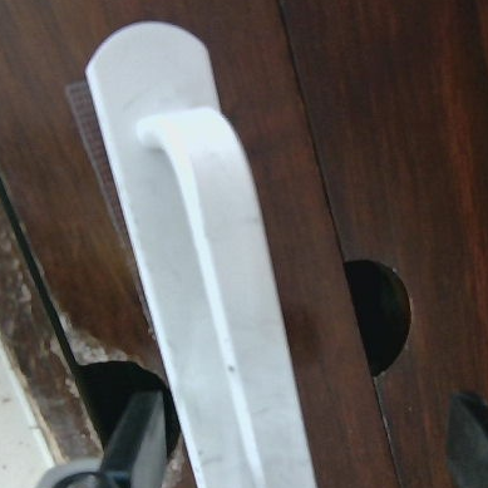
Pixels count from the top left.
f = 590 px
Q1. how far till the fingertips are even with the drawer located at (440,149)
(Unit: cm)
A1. 3.5 cm

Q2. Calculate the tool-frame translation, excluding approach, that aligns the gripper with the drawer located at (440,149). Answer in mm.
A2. 42 mm to the right and 67 mm up

